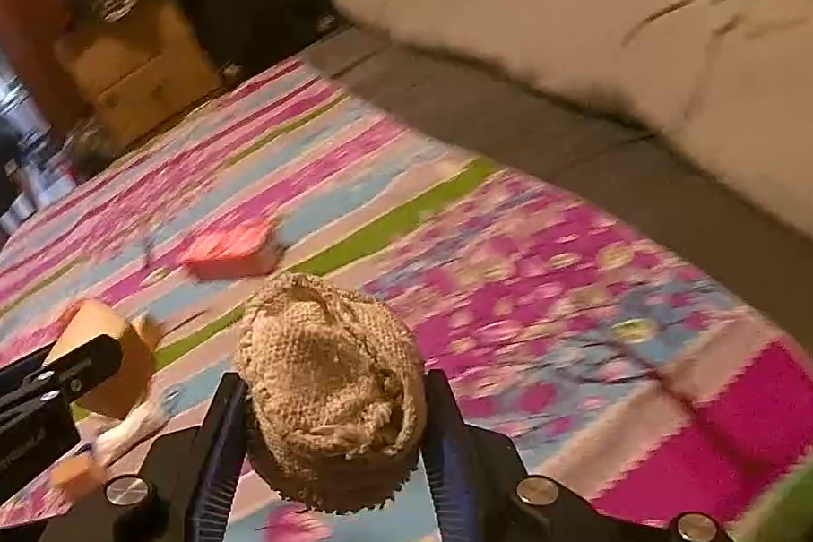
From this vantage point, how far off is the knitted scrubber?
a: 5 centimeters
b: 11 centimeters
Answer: b
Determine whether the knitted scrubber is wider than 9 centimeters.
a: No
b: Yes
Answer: a
